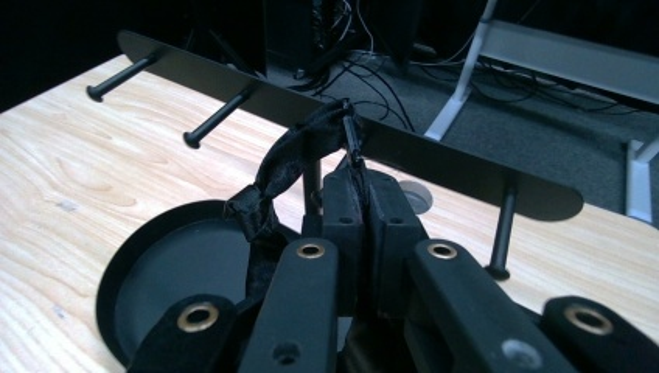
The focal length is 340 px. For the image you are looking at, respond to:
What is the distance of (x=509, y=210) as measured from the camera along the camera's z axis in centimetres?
13.0

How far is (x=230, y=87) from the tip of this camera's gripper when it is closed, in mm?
105

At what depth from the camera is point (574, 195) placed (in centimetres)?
12.6

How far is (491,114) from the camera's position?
154.6cm

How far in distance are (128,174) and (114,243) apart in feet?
0.313

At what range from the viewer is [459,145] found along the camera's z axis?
1.399 m

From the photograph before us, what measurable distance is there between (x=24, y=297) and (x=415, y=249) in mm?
366

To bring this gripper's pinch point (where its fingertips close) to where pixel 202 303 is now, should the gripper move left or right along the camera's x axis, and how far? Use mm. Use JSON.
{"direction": "left", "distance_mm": 32}

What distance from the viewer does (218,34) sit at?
1443 mm

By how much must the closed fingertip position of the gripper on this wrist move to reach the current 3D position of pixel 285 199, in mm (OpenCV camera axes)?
(-56, 8, 253)

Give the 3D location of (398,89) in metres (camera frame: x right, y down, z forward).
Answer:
(0.349, -0.485, 1.688)

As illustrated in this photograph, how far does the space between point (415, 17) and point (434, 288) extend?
1759 mm

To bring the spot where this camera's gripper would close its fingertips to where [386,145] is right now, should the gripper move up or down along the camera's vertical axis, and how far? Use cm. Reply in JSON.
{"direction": "up", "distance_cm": 2.5}

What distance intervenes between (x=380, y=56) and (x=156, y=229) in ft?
5.973

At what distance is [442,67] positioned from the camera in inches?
71.88

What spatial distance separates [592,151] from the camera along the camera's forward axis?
1.386 meters

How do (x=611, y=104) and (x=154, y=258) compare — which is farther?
(x=611, y=104)

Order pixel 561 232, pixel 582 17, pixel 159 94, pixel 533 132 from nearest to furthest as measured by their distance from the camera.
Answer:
pixel 561 232 → pixel 159 94 → pixel 582 17 → pixel 533 132

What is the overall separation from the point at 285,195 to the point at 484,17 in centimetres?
133.8

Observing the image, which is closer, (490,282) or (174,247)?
(490,282)

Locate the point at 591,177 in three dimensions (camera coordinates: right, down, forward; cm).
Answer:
(100.9, -3.2, 128.8)

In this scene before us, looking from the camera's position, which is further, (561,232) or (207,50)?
(207,50)

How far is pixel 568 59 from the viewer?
1.307 m

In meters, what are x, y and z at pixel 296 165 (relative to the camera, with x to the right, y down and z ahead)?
(-0.013, -0.008, 0.136)

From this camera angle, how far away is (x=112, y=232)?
336 mm

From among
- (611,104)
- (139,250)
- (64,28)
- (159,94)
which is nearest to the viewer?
(139,250)

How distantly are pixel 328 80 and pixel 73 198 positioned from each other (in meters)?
1.503
